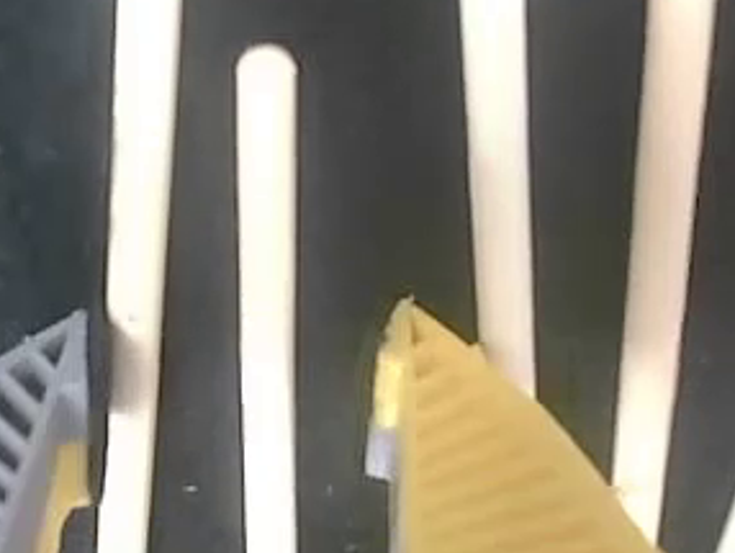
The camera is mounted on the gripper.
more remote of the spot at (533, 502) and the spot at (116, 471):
the spot at (116, 471)
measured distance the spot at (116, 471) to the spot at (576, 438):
5 centimeters
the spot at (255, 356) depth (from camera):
13 centimeters
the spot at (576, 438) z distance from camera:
14 centimeters
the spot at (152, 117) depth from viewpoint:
11 centimeters
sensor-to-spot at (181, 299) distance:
12 centimeters
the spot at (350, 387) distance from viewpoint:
13 centimeters
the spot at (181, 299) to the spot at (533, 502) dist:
4 centimeters
